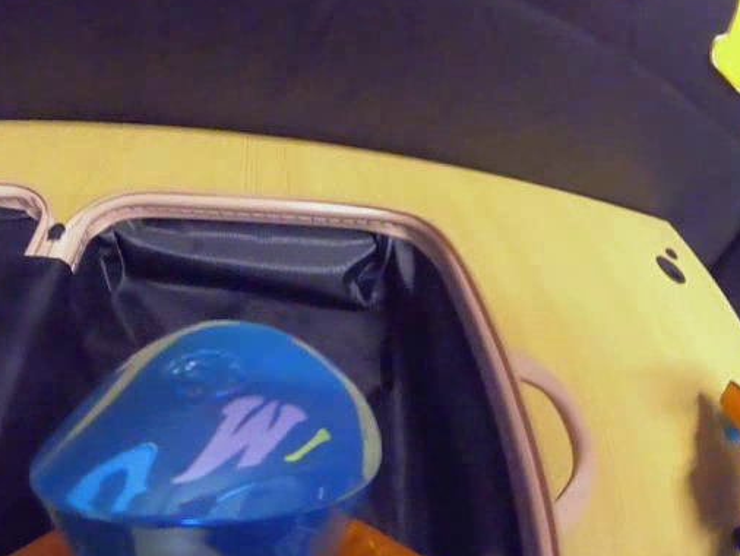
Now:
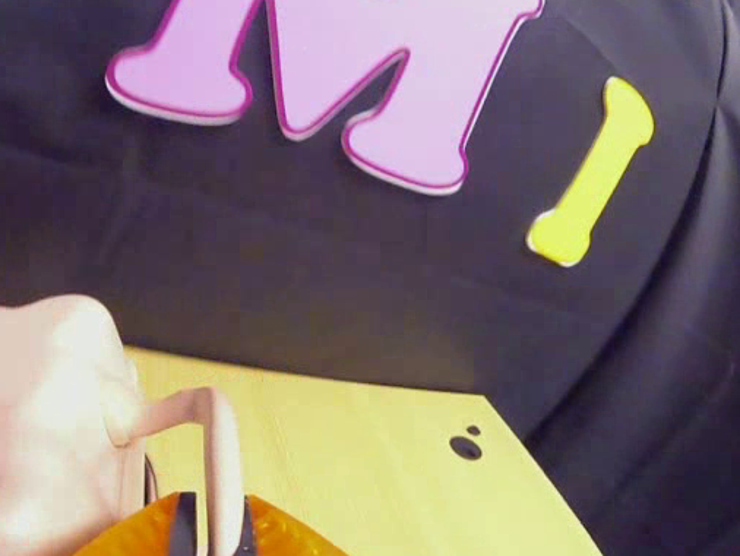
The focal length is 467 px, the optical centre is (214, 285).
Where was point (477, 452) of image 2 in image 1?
[680, 275]
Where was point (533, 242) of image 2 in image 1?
[715, 60]
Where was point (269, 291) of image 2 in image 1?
[498, 79]
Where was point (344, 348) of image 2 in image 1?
[561, 154]
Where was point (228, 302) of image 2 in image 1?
[457, 90]
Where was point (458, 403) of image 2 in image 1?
[654, 225]
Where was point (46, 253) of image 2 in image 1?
[244, 34]
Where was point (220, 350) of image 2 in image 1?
[443, 150]
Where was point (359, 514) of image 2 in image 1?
[608, 330]
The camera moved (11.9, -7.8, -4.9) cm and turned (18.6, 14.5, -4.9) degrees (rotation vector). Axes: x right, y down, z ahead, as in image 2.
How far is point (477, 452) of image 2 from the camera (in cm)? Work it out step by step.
In image 1: (680, 275)
Lens distortion: too large to triangulate
Estimated depth ≈ 54.1 cm
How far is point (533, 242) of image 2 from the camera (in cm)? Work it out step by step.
In image 1: (715, 60)
Lens distortion: too large to triangulate
Estimated depth ≈ 48.7 cm
